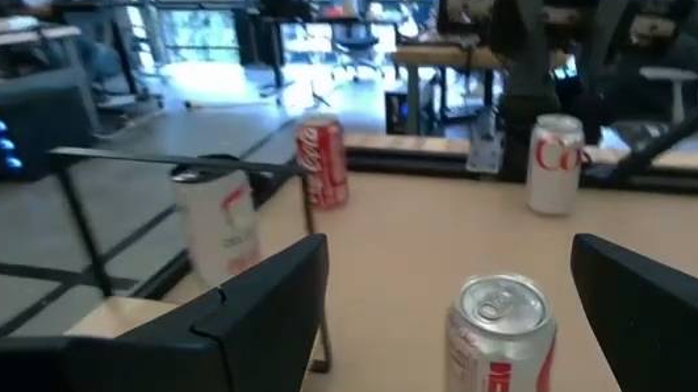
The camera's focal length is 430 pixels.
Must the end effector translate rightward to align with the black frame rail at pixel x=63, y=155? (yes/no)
no

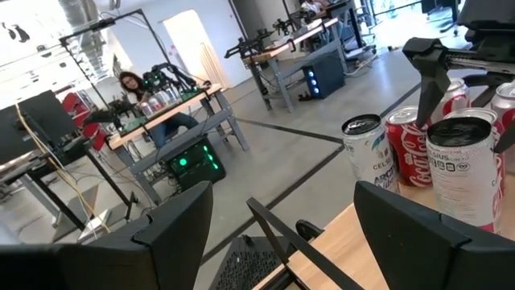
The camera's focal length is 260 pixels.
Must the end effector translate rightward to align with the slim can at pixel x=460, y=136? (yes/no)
yes

